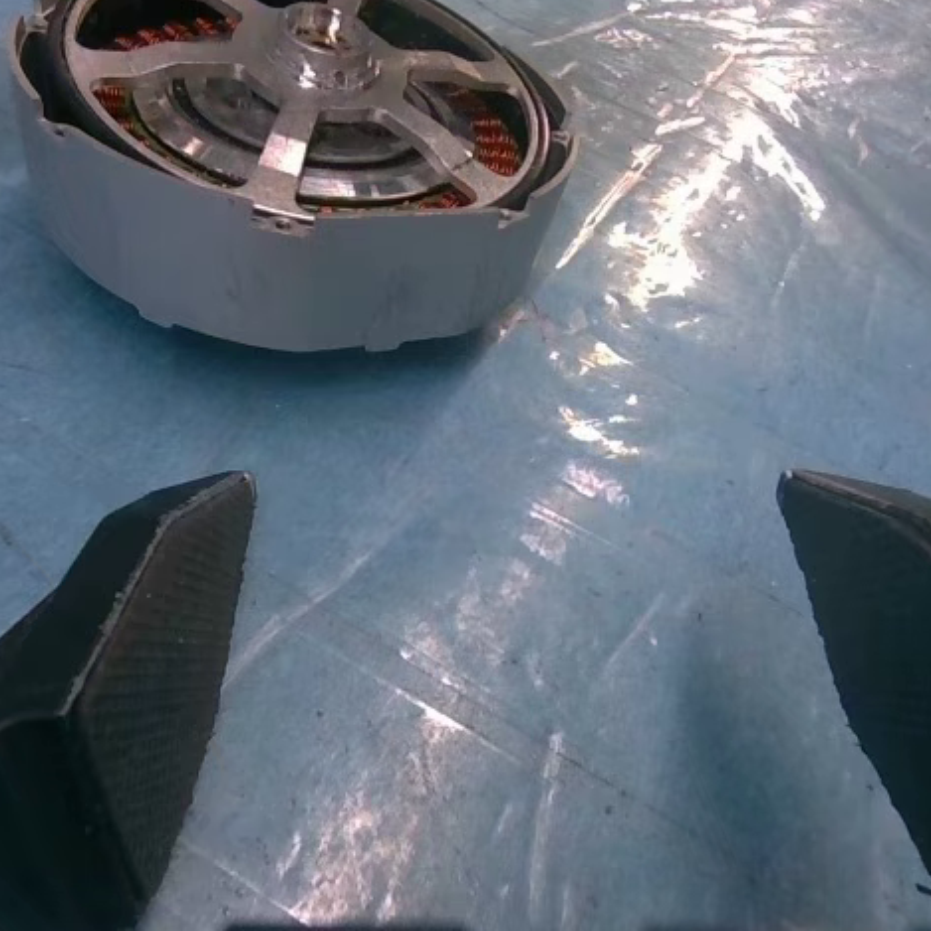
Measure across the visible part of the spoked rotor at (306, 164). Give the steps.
Real size ~ 8.3 cm
Edge pixels: (28, 164), (570, 164)
Size in the image = 570 - 28 = 542 px
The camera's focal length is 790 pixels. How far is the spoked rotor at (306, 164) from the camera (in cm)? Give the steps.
Depth = focal length * real size / size in the image = 790 * 8.3 / 542 = 12.1 cm
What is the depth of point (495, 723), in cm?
9.9
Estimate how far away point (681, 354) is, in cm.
15.8
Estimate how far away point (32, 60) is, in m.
0.113
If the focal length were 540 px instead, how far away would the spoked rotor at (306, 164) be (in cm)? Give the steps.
Depth = focal length * real size / size in the image = 540 * 8.3 / 542 = 8.3 cm
